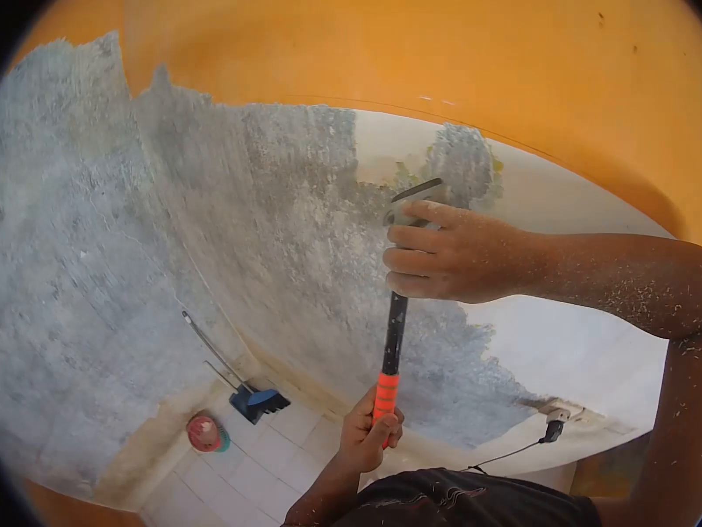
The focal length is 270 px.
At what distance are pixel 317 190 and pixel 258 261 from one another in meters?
0.370

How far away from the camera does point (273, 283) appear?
2.404 feet

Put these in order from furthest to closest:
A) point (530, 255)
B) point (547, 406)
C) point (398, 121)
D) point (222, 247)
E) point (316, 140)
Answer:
point (222, 247) → point (547, 406) → point (316, 140) → point (398, 121) → point (530, 255)

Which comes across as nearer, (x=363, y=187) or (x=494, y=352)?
(x=363, y=187)

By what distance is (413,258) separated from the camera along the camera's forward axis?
22.1 centimetres

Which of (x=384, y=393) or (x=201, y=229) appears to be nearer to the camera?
(x=384, y=393)

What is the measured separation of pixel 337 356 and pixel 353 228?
53.2cm

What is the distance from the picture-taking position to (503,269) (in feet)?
0.645

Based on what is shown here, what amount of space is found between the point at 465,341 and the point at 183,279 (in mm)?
1273

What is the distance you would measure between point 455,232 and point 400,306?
10.4cm

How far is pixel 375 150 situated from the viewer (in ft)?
0.996

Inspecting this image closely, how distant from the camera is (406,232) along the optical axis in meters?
0.223

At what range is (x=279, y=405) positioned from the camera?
172.8 cm

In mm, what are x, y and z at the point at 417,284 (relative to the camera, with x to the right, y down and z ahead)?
(57, 18, 228)

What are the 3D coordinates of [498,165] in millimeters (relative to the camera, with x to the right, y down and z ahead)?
(145, -99, 227)

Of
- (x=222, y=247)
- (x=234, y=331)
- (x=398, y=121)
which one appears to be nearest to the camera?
(x=398, y=121)

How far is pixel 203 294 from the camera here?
1305 millimetres

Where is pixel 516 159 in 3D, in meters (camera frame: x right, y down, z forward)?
(0.158, -0.102, 0.212)

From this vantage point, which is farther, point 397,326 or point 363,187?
point 363,187

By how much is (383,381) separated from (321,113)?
1.098 feet

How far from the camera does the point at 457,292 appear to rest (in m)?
0.216

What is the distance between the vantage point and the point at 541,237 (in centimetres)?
18.2

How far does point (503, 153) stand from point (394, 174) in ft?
0.438
